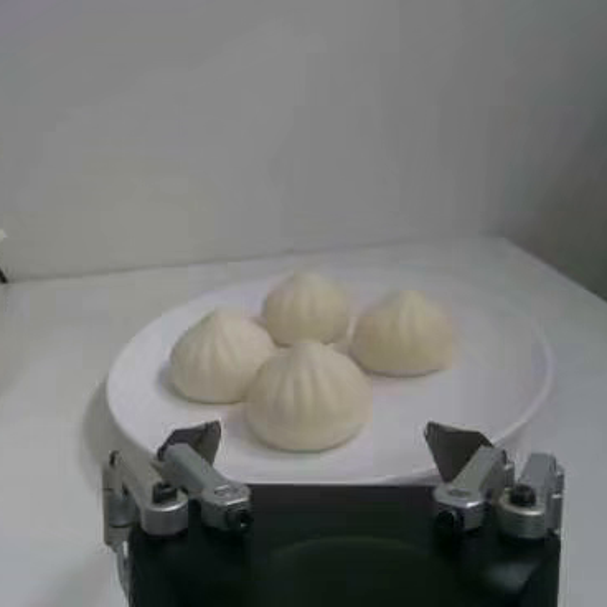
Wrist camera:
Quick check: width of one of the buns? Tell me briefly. Close to 7.2 centimeters.
